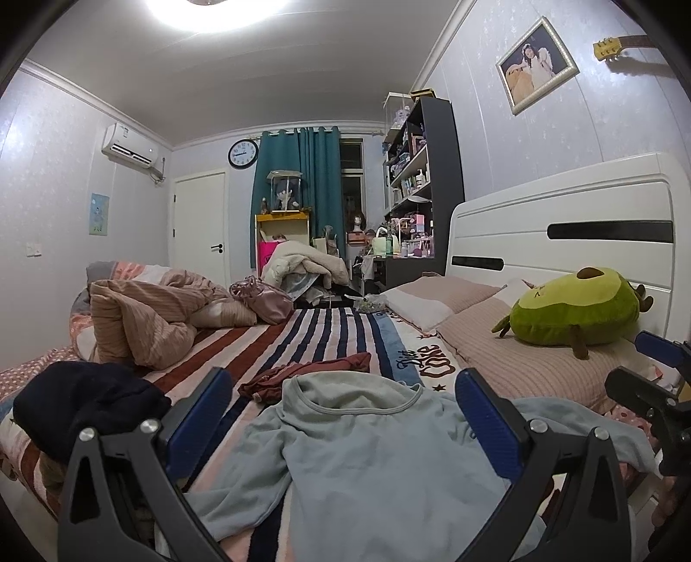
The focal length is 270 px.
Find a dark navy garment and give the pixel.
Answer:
(87, 402)

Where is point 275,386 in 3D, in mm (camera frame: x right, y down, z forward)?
(-150, 205, 539)

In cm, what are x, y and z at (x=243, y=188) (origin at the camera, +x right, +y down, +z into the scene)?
(-129.4, -133.5, 305.3)

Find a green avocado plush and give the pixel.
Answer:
(575, 307)

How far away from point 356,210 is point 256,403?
2.992 meters

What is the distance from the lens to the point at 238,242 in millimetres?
3143

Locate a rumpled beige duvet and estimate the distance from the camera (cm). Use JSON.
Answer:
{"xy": [147, 316], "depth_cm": 60.6}

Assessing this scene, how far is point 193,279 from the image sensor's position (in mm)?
1155

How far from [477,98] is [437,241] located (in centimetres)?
103.3

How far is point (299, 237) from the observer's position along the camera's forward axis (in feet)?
9.883

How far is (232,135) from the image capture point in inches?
114.93

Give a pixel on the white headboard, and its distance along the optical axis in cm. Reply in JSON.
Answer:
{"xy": [562, 221], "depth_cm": 66.2}

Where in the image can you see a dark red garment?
[290, 372]

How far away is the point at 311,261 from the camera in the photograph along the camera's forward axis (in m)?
2.017

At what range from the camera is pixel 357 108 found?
266.2cm

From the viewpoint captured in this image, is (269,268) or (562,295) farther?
(269,268)

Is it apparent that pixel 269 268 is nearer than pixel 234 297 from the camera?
No

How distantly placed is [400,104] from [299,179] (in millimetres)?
1454

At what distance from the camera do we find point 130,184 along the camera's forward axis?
2112 millimetres

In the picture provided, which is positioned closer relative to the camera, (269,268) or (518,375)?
(518,375)

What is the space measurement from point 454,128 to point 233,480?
7.126 feet

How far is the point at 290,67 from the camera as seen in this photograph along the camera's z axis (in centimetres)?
181.2
